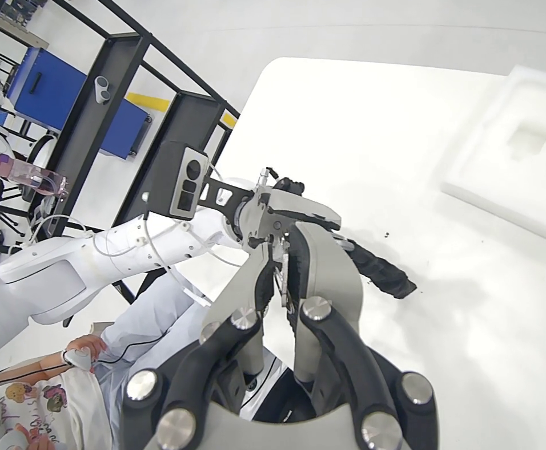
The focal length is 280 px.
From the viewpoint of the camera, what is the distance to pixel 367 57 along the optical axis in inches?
53.37

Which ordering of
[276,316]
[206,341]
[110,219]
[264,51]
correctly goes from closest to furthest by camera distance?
[206,341] → [276,316] → [264,51] → [110,219]

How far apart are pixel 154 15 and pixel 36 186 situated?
121.25 inches

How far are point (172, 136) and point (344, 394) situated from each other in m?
1.42

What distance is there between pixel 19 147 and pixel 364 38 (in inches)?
164.25

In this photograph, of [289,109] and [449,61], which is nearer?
[289,109]

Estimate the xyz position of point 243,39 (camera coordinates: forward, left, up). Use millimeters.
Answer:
(2001, 225, 1333)

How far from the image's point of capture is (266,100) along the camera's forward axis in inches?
27.55

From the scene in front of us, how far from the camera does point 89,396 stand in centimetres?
68.5

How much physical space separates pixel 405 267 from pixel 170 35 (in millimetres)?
3188

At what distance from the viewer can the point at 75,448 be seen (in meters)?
0.62

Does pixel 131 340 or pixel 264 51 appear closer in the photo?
pixel 131 340

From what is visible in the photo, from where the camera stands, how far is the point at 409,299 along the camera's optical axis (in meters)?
0.41

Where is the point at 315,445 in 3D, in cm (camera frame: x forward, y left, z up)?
(5.4, -0.9, -4.9)

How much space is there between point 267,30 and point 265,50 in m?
0.17

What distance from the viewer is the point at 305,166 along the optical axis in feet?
1.91

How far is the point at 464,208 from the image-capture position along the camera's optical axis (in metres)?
0.40

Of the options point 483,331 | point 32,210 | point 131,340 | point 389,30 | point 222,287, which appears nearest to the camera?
point 483,331

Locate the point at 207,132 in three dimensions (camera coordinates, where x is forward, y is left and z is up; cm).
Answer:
(116.8, 28.0, 38.4)

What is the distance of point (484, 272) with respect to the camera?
14.26 inches

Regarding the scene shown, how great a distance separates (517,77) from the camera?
36.5 centimetres

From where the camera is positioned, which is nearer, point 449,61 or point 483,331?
point 483,331

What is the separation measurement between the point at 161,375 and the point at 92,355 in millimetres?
921
